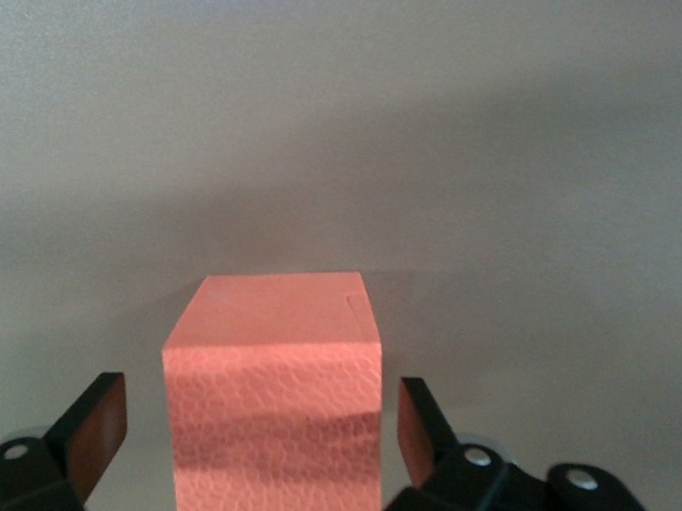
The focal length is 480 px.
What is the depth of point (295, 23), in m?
0.156
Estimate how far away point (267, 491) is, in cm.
13.9
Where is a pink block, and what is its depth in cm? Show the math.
Location: (273, 356)
Edges: (167, 391), (380, 391)
Size in the image = 380 - 167 = 213 px
True size ≈ 5.9 cm
Distance = focal length × true size / size in the image = 480 × 5.9 / 213 = 13.3 cm
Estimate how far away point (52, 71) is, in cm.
15.9
